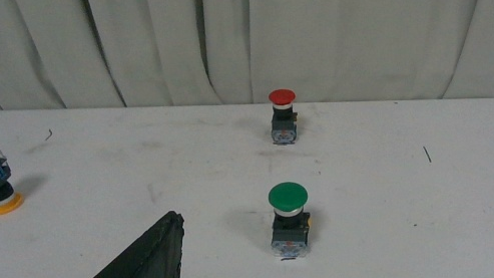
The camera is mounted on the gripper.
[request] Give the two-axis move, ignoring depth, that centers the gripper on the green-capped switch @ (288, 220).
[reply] Approximately 1.7 centimeters left and 20.2 centimeters down.
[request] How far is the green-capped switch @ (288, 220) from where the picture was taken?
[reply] It's roughly 38.3 centimeters from the lens.
